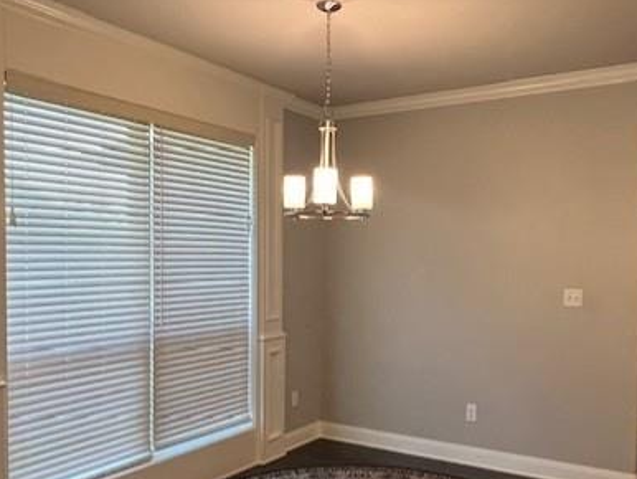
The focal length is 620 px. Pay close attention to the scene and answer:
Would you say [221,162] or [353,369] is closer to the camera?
[221,162]

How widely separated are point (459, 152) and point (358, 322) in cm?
153

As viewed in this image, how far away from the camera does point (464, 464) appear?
4296 mm

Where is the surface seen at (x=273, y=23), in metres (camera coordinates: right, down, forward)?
(-0.22, -1.08, 3.24)

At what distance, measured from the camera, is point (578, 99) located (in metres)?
4.01

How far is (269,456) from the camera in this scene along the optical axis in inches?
174

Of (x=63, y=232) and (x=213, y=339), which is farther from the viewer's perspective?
(x=213, y=339)

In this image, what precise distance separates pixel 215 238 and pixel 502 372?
2.16m

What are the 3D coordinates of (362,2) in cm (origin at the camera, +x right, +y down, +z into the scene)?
(21, -108, 294)

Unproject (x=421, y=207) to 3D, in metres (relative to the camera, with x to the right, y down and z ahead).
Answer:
(0.77, -0.24, 4.62)

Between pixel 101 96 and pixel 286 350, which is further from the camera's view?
pixel 286 350

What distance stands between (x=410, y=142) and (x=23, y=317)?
2892 millimetres

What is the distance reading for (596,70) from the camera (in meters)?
3.87

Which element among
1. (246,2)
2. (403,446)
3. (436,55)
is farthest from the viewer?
(403,446)

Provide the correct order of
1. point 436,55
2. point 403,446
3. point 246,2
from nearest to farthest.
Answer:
point 246,2, point 436,55, point 403,446

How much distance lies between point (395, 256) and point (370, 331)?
0.63 metres

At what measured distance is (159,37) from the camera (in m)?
3.52

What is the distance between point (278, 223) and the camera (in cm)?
453

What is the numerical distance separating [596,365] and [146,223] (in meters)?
2.92

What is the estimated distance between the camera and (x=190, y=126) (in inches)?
152

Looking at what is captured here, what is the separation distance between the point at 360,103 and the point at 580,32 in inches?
76.3

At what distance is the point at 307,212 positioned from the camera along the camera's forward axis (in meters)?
3.26

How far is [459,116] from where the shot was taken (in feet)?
14.7
